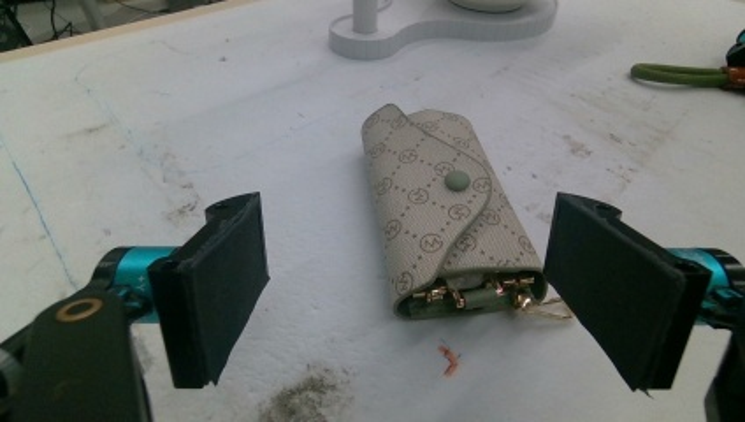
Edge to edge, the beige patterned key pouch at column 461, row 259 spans 5 centimetres.
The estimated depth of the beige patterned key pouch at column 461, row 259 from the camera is 14 centimetres.
